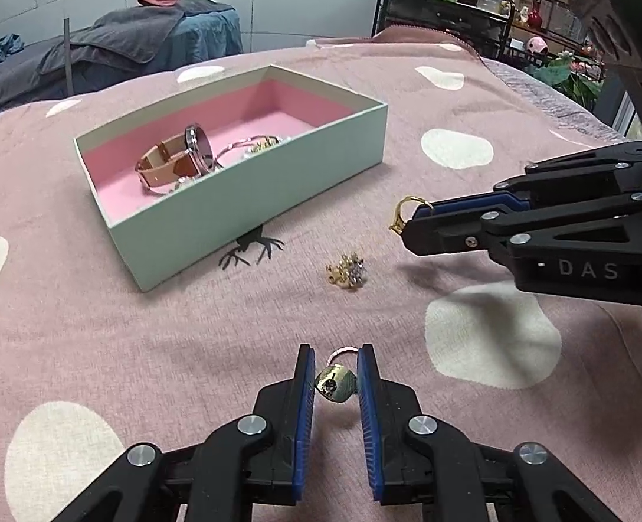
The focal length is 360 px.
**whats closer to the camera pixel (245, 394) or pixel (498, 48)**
pixel (245, 394)

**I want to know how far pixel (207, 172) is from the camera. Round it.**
approx. 25 centimeters

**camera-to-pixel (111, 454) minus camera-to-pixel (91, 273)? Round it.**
approx. -8 centimeters

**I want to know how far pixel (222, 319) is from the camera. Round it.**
approx. 17 centimeters

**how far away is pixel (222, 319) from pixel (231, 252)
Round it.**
approx. 5 centimeters

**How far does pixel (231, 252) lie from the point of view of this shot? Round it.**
approx. 20 centimeters

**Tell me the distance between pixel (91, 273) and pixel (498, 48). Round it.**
approx. 104 centimeters

